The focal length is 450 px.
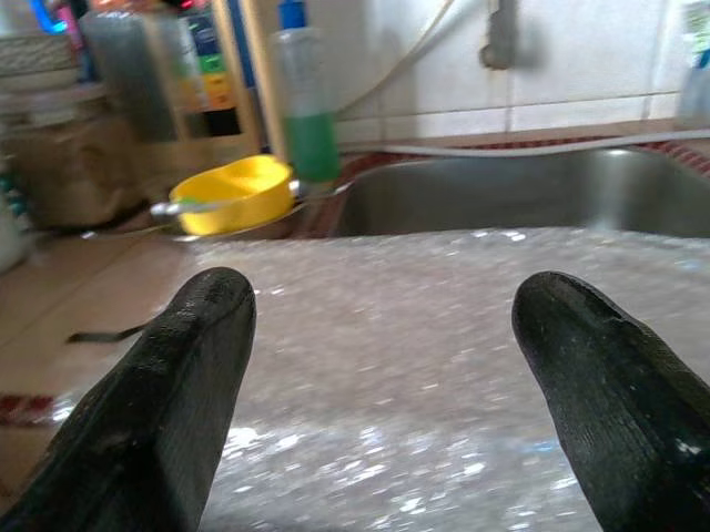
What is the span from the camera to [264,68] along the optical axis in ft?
1.669

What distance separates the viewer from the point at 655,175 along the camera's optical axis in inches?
21.69

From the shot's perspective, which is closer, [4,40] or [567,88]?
[4,40]

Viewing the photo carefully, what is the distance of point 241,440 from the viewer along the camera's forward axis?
0.214 m

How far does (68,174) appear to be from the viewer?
0.455 meters

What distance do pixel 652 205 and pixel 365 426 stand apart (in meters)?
0.534

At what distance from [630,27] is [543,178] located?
0.236 meters

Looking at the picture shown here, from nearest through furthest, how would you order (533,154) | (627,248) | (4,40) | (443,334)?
(443,334) → (627,248) → (4,40) → (533,154)

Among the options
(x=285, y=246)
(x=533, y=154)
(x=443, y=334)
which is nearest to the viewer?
(x=443, y=334)

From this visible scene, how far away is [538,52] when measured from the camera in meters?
0.628

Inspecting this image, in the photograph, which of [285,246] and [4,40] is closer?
[285,246]

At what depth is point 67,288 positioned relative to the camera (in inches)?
15.12

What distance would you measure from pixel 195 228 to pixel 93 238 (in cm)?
18.9

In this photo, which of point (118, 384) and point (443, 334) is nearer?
point (118, 384)

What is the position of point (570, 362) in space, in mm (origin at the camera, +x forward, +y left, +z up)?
(80, -39, -18)

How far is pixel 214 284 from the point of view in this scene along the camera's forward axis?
0.094 meters

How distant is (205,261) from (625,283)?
302mm

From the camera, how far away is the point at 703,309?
9.45 inches

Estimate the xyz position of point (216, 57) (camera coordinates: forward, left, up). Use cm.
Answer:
(50.8, 16.1, 24.0)

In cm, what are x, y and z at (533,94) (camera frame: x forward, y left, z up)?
(65.5, -26.1, 25.4)

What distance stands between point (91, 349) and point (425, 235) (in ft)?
0.812

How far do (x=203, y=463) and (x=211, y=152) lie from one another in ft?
1.777

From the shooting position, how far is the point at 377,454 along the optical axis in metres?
0.202
